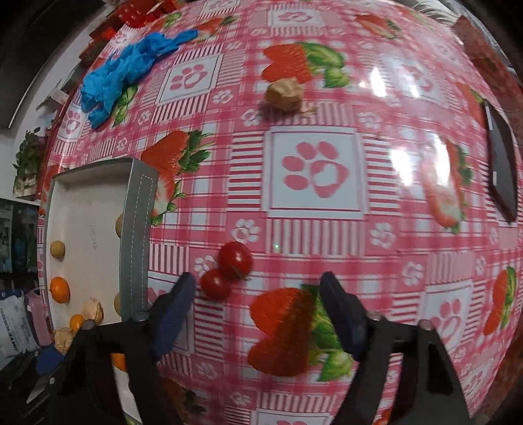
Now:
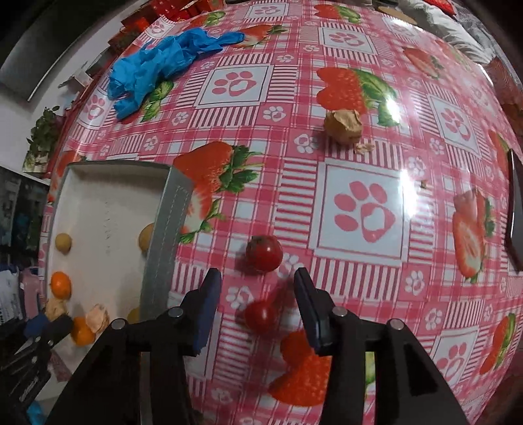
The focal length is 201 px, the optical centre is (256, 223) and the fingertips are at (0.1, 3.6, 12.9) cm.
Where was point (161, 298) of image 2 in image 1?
[139, 281]
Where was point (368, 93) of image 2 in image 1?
[314, 61]
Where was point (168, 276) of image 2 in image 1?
[144, 257]
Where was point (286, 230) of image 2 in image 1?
[239, 198]
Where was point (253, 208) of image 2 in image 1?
[209, 183]
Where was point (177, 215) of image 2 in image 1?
[145, 201]
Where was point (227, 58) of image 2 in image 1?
[182, 55]
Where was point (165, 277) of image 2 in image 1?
[141, 259]
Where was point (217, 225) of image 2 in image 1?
[180, 204]
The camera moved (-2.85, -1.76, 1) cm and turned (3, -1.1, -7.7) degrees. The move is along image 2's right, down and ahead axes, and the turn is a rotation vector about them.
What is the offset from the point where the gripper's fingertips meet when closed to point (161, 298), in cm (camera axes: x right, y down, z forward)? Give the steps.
In image 1: (139, 281)
Lens distortion: too large to triangulate
Estimated depth: about 13.8 cm
Right of the camera: about -7.5 cm
Down from the camera: about 5.9 cm
Offset = (right, down, depth) - fingertips = (-7.5, 5.9, 13.8) - (0.1, 3.6, 12.9) = (-7.6, 2.3, 0.9) cm
Between the fingers? no
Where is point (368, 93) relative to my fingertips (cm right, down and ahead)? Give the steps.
In image 1: (314, 61)
Lens distortion: too large to triangulate
Estimated depth: about 14.4 cm
Right of the camera: about 11.0 cm
Down from the camera: about -12.8 cm
Offset = (right, down, depth) - fingertips = (11.0, -12.8, 14.4) - (0.1, 3.6, 12.9) = (10.9, -16.4, 1.5) cm
Between the fingers? no
